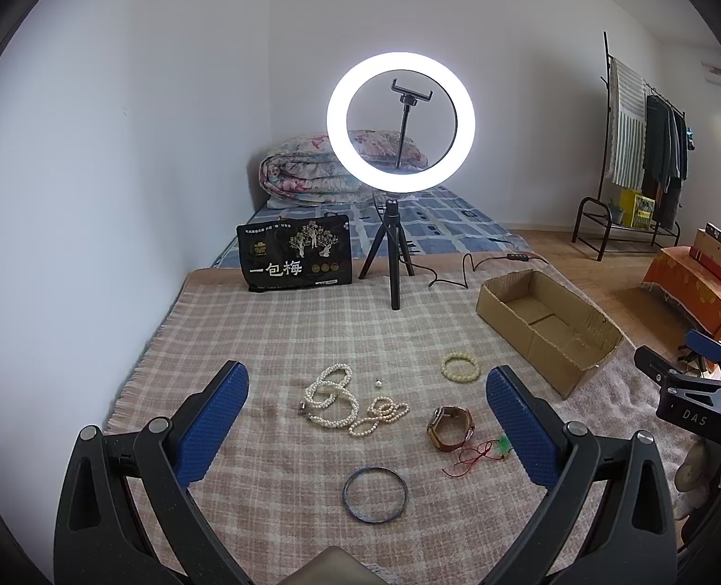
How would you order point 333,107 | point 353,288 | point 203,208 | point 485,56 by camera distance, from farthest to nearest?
point 485,56 > point 203,208 > point 353,288 > point 333,107

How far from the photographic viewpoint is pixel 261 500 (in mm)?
238

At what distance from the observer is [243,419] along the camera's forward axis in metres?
0.329

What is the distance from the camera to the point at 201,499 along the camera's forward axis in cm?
22.3

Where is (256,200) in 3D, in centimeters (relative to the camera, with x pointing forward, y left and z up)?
(124.6, 49.3, 43.1)

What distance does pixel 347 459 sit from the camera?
29.0cm

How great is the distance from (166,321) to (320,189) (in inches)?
34.84

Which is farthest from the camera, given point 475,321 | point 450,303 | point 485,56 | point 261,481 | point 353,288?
point 485,56

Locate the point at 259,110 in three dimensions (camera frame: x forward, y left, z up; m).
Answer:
(1.180, 0.515, 0.917)

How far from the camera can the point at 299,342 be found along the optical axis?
46.4 cm

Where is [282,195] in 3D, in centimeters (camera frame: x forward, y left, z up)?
(117.4, 34.2, 42.0)

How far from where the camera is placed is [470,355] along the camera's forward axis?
0.424m

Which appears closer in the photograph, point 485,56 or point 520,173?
point 485,56

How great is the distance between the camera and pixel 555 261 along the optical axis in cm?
144.5

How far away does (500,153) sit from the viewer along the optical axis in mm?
1602

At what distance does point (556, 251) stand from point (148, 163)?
209.3cm

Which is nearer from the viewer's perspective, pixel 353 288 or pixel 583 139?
pixel 353 288

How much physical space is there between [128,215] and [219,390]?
0.503m

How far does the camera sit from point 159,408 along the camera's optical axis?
31.9cm

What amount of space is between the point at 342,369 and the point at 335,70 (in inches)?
64.71

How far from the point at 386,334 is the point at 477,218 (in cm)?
85.7

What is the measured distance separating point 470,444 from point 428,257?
51.3 centimetres
